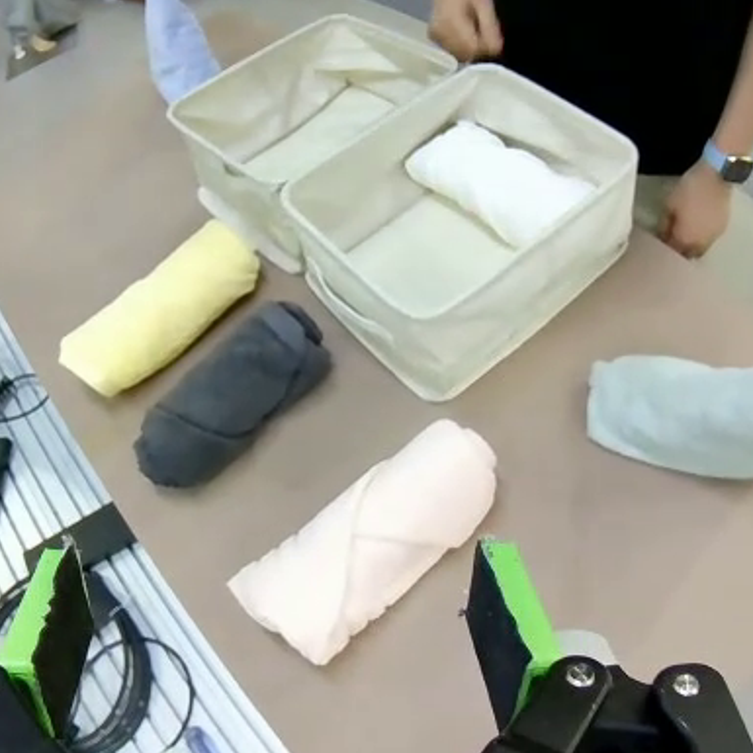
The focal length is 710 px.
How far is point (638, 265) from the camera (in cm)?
66.4
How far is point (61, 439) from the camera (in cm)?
91.8
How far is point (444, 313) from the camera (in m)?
0.54
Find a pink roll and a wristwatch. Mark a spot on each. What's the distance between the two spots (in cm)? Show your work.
Pink roll: pixel (335, 575), depth ~ 50.6 cm
Wristwatch: pixel (736, 169), depth ~ 63.9 cm
Offset in the image plane ~ 57.5 cm
Depth offset = 63.9 - 50.6 = 13.3 cm
Total distance = sqrt(offset in the image plane**2 + depth offset**2) = sqrt(57.5**2 + 13.3**2) = 59.0 cm
